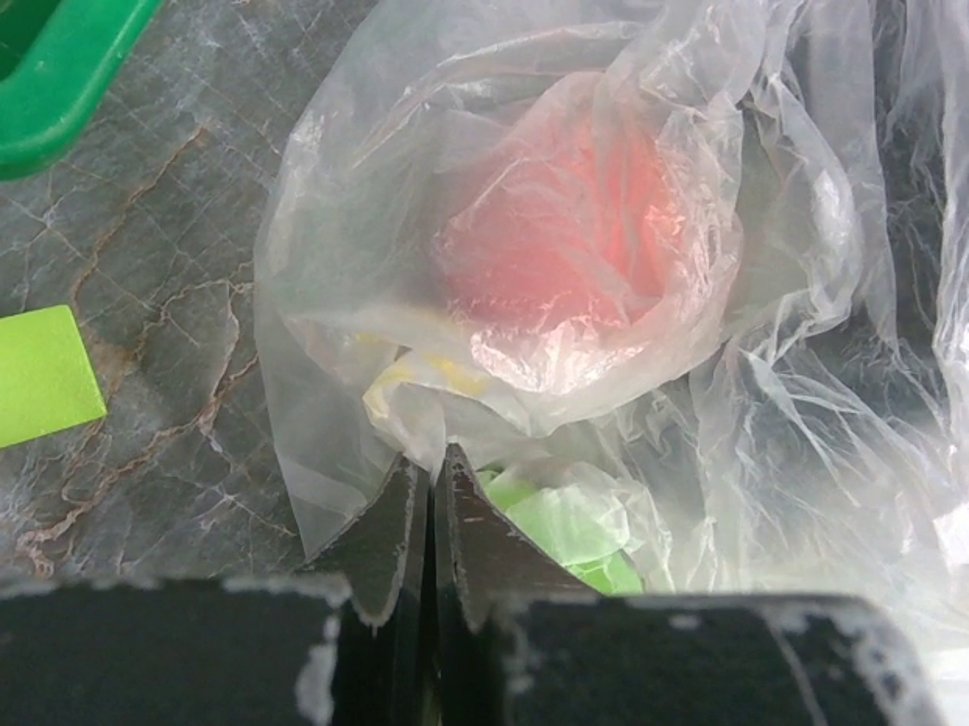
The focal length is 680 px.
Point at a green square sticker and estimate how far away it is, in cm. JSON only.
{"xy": [16, 357], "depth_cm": 13.4}
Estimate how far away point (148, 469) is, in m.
0.17
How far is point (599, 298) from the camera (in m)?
0.18
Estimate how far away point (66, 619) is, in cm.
3.2
